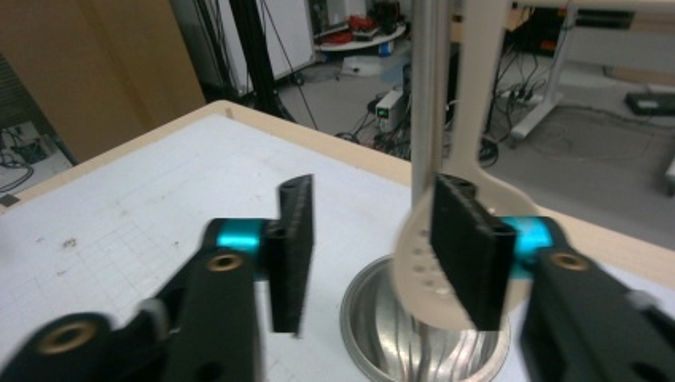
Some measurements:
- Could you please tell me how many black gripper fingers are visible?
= Two black gripper fingers are visible.
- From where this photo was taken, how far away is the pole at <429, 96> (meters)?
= 0.18
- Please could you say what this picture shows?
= It shows a gripper's view of a metal container and a beige perforated utensil at a white table in a cluttered room.
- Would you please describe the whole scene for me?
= A black gripper with bright blue bands is held over a white tabletop with a light wooden edge. A shiny metal container stands on the table, with a beige utensil with holes in it and a metal rod beside it. Behind the table is a cluttered room with cables on a grey floor and a large brown panel on the left.
